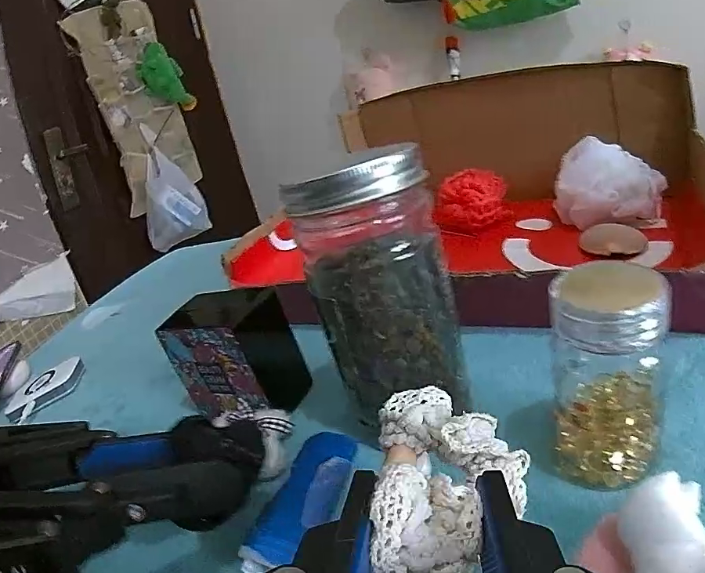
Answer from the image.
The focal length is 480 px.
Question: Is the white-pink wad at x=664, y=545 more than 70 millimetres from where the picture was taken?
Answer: yes

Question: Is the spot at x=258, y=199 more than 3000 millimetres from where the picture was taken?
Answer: no

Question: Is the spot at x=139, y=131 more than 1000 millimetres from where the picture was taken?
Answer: yes

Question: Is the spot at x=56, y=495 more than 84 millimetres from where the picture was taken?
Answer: yes

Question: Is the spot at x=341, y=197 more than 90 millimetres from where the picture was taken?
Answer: yes

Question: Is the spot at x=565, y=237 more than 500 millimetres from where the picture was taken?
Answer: no

